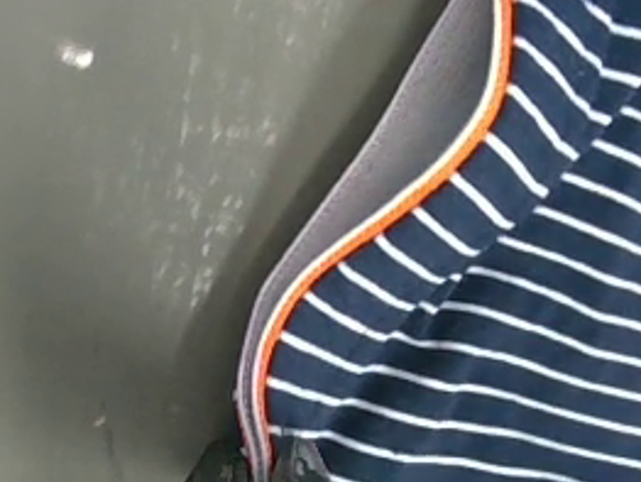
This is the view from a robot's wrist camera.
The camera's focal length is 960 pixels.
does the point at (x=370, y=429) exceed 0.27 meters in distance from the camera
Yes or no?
No.
